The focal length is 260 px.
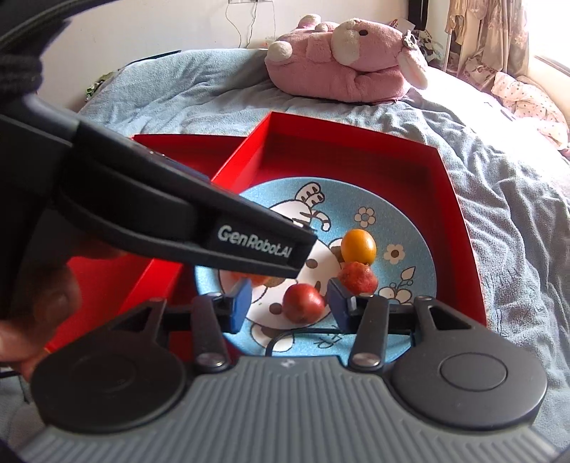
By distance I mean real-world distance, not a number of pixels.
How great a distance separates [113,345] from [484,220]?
40.7cm

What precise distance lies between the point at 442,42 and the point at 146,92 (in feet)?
7.930

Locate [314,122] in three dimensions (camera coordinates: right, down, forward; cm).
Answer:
(3.5, -13.3, 34.7)

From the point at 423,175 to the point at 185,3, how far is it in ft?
7.282

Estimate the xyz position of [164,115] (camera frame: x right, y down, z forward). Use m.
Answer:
(-0.286, -0.238, 0.530)

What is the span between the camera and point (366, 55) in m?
0.495

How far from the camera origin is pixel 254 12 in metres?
1.635

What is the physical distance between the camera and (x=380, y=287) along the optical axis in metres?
0.228

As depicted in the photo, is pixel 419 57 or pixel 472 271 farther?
pixel 419 57

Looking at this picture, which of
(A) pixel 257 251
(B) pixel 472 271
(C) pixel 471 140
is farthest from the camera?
(C) pixel 471 140

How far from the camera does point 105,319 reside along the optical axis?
7.36 inches

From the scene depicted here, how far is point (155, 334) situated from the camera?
0.204ft

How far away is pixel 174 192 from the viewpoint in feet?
0.168

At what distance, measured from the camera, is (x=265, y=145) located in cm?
34.9

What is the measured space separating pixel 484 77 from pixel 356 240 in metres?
2.258

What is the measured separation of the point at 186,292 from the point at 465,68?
2525mm

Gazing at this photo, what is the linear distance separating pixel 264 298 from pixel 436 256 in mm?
173

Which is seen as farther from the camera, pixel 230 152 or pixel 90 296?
pixel 230 152

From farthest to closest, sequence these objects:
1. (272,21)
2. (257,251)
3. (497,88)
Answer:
(272,21), (497,88), (257,251)

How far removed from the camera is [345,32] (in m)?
0.490

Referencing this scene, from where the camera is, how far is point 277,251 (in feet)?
0.263

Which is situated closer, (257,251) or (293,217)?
(257,251)

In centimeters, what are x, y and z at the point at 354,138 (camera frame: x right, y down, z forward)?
(8.9, -11.1, 34.5)
